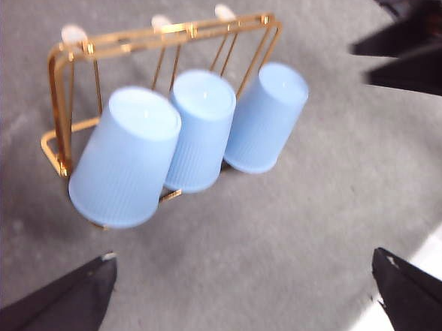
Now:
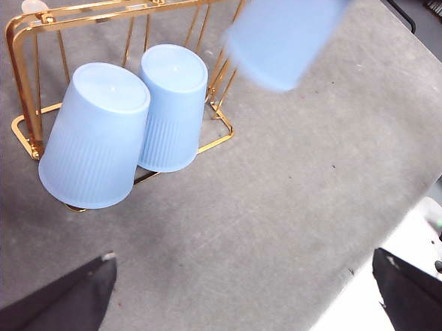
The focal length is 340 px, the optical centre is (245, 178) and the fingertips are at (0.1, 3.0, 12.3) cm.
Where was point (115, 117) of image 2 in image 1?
[146, 141]
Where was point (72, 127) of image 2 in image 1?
[105, 148]
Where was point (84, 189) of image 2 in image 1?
[112, 207]
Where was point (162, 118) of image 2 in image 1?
[189, 142]
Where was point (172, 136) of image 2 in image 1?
[197, 159]
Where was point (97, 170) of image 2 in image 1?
[126, 190]
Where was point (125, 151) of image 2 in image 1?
[153, 172]
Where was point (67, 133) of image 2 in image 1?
[99, 154]
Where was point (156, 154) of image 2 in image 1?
[181, 175]
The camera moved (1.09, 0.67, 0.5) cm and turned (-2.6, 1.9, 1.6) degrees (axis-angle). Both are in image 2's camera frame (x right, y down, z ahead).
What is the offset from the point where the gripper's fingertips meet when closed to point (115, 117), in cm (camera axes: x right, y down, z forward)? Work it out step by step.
Same point in image 1: (146, 141)
Lens distortion: small
With the camera's turn undone = (146, 141) rotated by (2.6, -1.9, -1.6) degrees = (132, 128)
Disparity in x = 132 - 115 = 17 px
Pixels from centre = 132 - 245 = -113 px
Depth = (focal length * move right - pixels from centre * move ahead) / disparity = (340 * 1.09 - (-113) * 0.5) / 17 = (370.6 - (-56.5)) / 17 = 427.1 / 17 = 25.1 cm
Right of the camera = (x - centre x) * depth / focal length = (115 - 245) * 25.1 / 340 = -9.6 cm
Down from the camera = (y - centre y) * depth / focal length = (117 - 178) * 25.1 / 340 = -4.5 cm
Offset = (right, down, depth) - fingertips = (-9.6, -4.5, 25.1) - (0.1, 3.0, 12.3) = (-9.7, -7.5, 12.8) cm
Between the fingers? no
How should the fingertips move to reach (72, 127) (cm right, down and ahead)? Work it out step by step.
Same point in image 1: (105, 148)
Lens distortion: small
With the camera's turn undone = (105, 148) rotated by (2.6, -1.9, -1.6) degrees = (90, 136)
Disparity in x = 90 - 72 = 18 px
Pixels from centre = 90 - 245 = -155 px
Depth = (focal length * move right - pixels from centre * move ahead) / disparity = (340 * 1.09 - (-155) * 0.5) / 18 = (370.6 - (-77.5)) / 18 = 448.1 / 18 = 24.9 cm
Right of the camera ~ -12.5 cm
Down from the camera ~ -3.7 cm
Offset = (right, down, depth) - fingertips = (-12.5, -3.7, 24.9) - (0.1, 3.0, 12.3) = (-12.6, -6.7, 12.6) cm
Between the fingers? no
